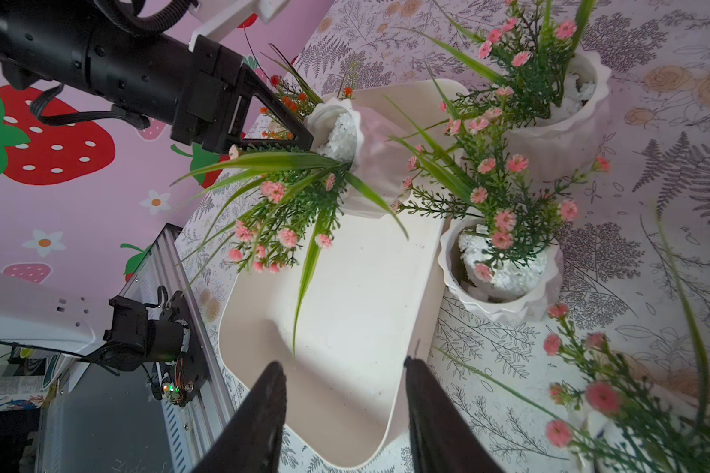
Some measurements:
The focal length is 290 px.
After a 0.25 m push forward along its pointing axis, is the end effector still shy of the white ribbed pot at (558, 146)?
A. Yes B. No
B.
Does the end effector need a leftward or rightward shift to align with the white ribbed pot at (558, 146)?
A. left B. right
B.
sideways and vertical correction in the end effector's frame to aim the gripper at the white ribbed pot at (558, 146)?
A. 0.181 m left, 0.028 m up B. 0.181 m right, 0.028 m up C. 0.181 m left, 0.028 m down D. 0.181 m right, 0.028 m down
B.
